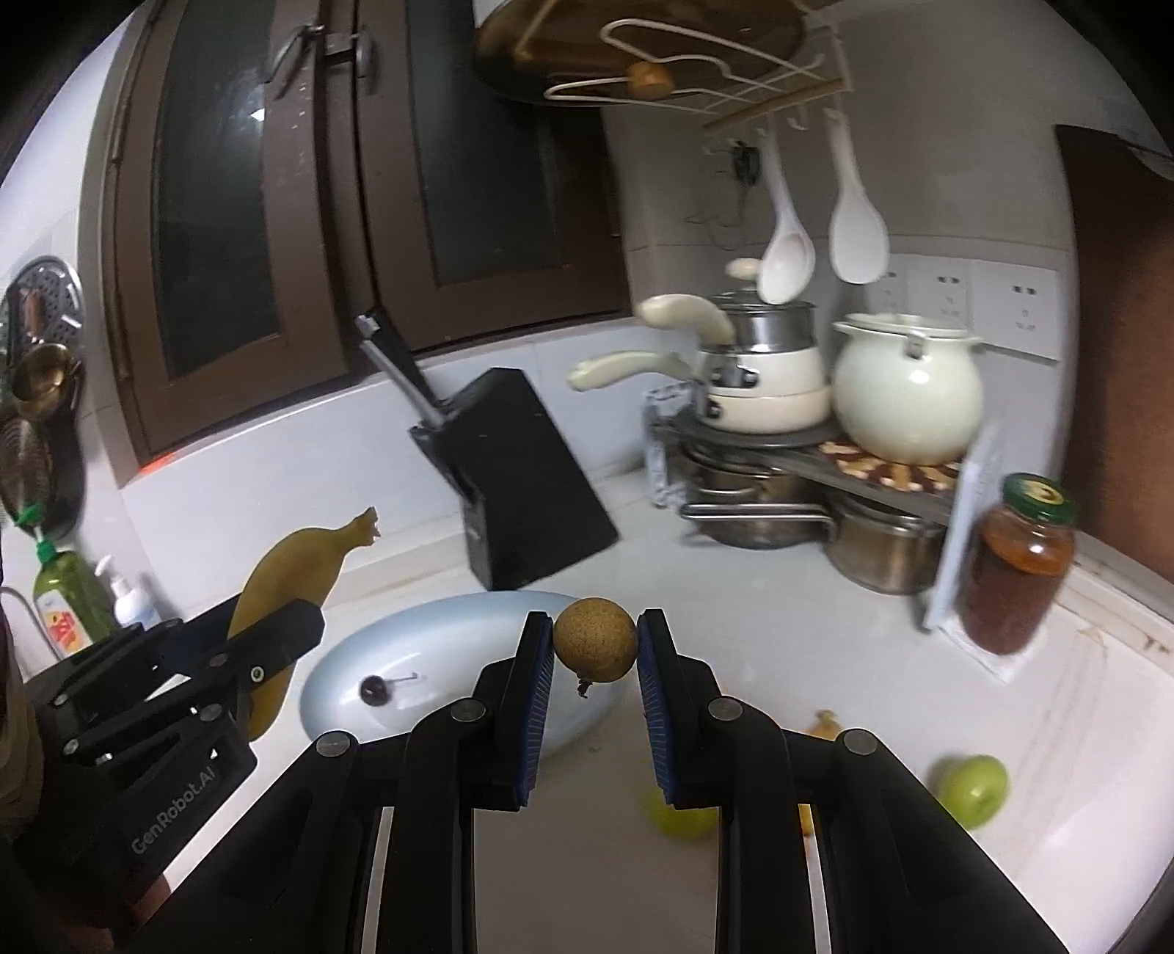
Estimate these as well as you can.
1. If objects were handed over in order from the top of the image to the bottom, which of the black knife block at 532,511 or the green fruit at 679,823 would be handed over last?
The green fruit.
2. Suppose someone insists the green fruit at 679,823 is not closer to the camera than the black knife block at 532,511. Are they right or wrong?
Wrong.
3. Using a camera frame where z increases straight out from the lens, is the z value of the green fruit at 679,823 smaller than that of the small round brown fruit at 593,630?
No.
